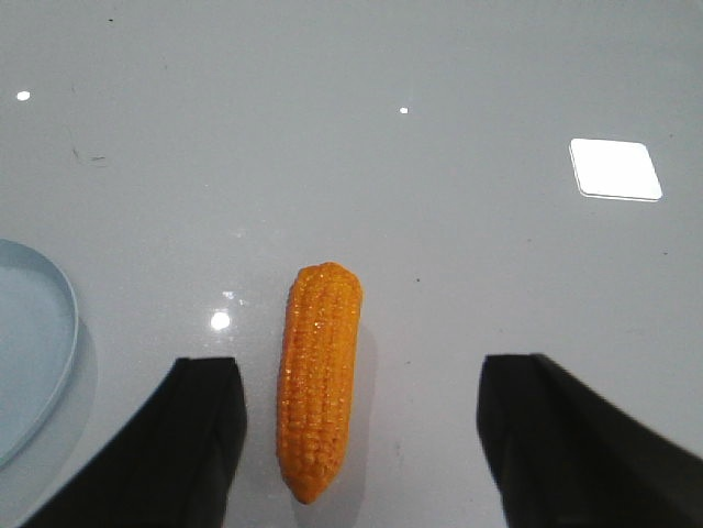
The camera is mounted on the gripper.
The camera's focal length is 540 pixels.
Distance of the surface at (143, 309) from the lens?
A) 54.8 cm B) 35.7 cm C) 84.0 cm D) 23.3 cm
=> B
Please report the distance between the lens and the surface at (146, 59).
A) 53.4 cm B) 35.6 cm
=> A
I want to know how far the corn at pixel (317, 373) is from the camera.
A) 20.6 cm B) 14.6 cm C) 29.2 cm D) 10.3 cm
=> C
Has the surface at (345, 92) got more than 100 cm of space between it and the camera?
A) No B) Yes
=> A
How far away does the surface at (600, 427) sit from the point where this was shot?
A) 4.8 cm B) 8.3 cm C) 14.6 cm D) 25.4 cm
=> B
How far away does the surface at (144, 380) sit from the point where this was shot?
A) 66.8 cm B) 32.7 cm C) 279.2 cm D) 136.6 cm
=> B
